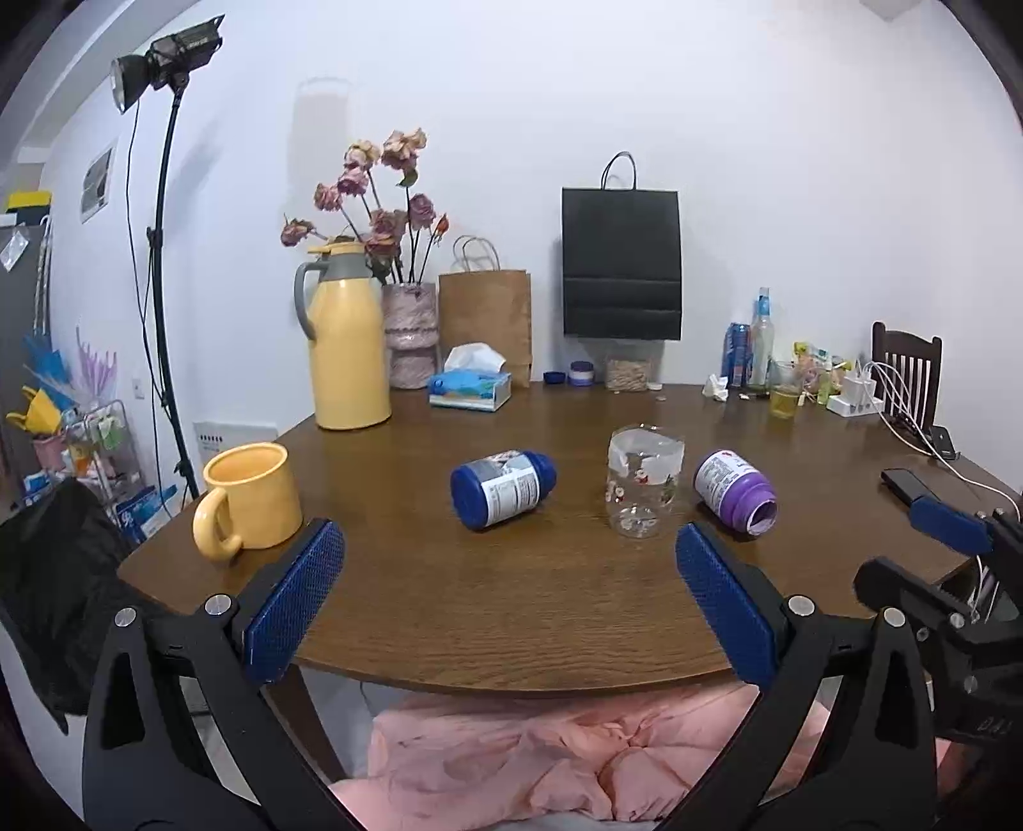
(1) After flipping this image so left swaps with right, is the yellow jug located at (343, 324) on the left or right?
Solution: right
(2) With the camera looking straight north, which compass direction, east or west, leads from the yellow jug located at (343, 324) toward the purple-capped jar located at (736, 491)?
Solution: east
(3) Using a heat-style depth colormap where near is light and far is dark, would the blue-capped jar located at (495, 489) or the yellow jug located at (343, 324) be the darker patch? Answer the blue-capped jar located at (495, 489) or the yellow jug located at (343, 324).
Solution: the yellow jug
(4) If someone said the purple-capped jar located at (736, 491) is to the right of the yellow mug located at (250, 506) in this photo, would they be right?
Solution: yes
(5) A robot reported the yellow mug located at (250, 506) as the less distant object compared with the yellow jug located at (343, 324). Was that report accurate?
Solution: yes
